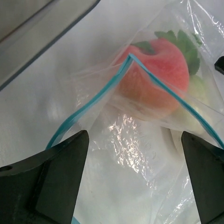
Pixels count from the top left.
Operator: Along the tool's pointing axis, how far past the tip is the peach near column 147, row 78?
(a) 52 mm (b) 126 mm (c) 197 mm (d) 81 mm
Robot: a
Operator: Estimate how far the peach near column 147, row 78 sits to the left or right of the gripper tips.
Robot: 10 mm to the right
